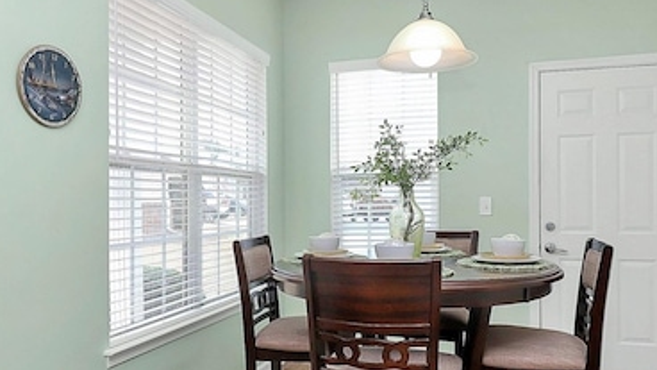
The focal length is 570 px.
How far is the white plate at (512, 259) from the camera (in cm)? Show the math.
Edge pixels: (470, 258), (544, 260)
Real size: about 29.6 cm
Size in pixels = sqrt((544 - 470)^2 + (260 - 258)^2) = 74 px
Distance = focal length * real size / size in pixels = 570 * 29.6 / 74 = 228.0 cm
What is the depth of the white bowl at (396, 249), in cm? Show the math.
Edge pixels: (374, 249), (414, 250)
Real size: about 14.9 cm
Size in pixels = sqrt((414 - 374)^2 + (250 - 249)^2) = 40 px
Distance = focal length * real size / size in pixels = 570 * 14.9 / 40 = 212.3 cm
